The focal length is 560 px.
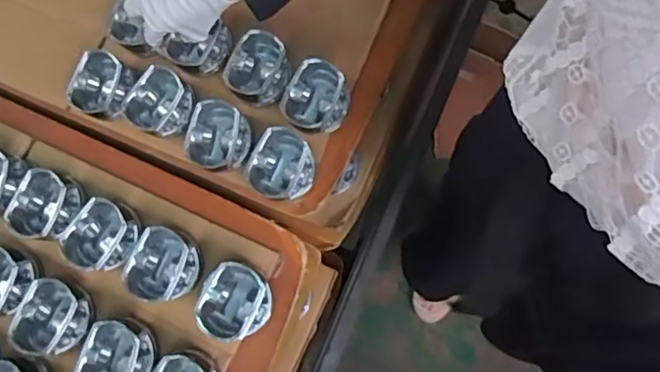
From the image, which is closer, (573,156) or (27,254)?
(573,156)

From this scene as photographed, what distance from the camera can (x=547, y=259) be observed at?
1.503 feet

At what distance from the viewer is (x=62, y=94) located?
2.226ft

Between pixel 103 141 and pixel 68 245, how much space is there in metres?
0.136

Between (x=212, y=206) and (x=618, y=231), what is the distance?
0.411 metres

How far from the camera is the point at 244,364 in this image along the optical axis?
588 millimetres

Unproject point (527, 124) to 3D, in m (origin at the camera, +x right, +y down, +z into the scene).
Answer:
(0.138, -0.044, 0.407)

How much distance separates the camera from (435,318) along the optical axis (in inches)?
51.60

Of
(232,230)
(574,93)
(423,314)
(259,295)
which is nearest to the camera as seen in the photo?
(574,93)

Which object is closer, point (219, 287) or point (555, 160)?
point (555, 160)

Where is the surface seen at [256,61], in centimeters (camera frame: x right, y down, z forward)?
(-8.8, -14.7, 65.2)

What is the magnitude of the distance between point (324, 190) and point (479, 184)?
0.587 ft

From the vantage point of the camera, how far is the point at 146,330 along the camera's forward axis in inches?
22.80

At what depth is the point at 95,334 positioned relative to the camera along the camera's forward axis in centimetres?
54.9

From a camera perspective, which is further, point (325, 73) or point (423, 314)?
point (423, 314)

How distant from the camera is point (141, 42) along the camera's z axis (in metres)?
0.663

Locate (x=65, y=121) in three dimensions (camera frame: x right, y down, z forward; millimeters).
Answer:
(-326, -79, 668)

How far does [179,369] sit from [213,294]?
8.7cm

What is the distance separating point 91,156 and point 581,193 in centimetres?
51.9

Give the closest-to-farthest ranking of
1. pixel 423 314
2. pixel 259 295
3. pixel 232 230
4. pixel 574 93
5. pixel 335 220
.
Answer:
pixel 574 93 → pixel 259 295 → pixel 232 230 → pixel 335 220 → pixel 423 314

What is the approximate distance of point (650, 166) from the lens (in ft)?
0.872

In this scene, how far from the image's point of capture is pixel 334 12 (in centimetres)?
67.4

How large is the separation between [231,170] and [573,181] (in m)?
0.375
